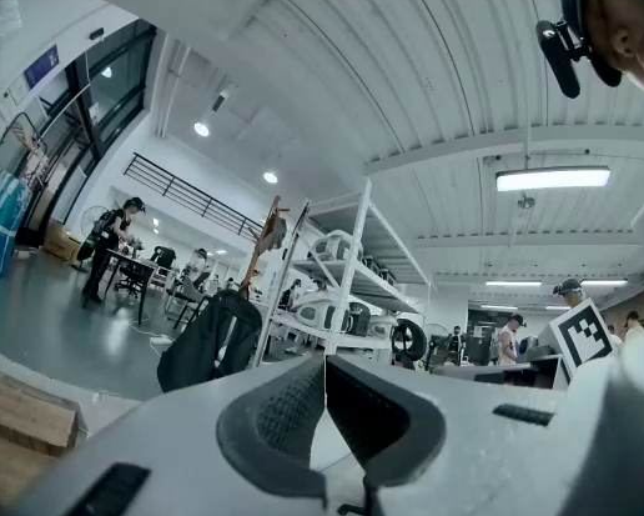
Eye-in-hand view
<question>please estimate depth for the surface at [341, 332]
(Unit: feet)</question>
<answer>4.0</answer>
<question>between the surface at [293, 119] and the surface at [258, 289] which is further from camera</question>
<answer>surface at [258, 289]</answer>
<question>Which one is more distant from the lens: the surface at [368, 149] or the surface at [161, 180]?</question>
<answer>surface at [161, 180]</answer>
